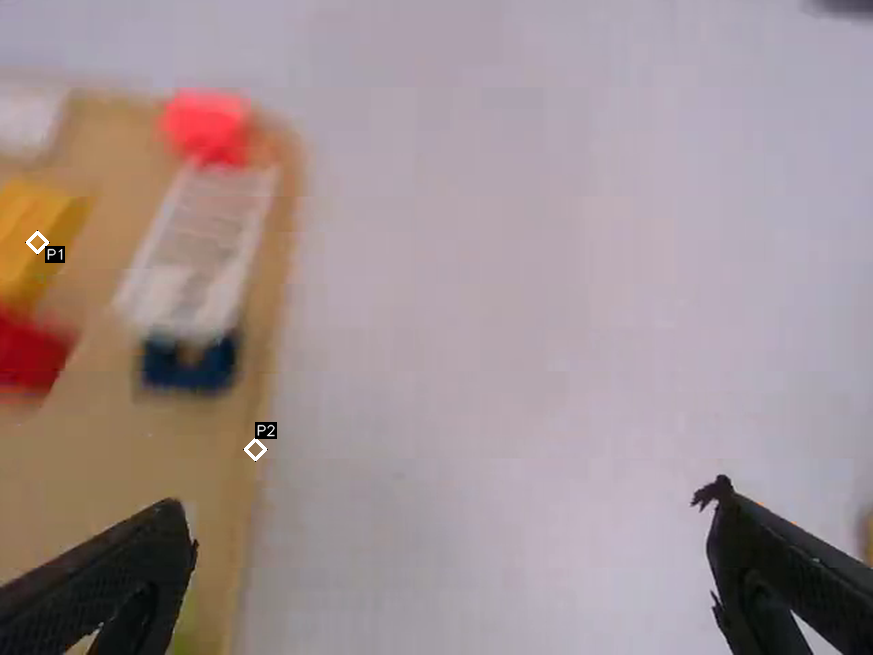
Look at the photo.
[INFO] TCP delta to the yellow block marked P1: 7.2 inches to the left / 0.2 inches up / 6.2 inches forward
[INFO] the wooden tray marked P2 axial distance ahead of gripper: 4.9 inches
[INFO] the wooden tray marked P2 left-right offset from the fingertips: 3.5 inches to the left
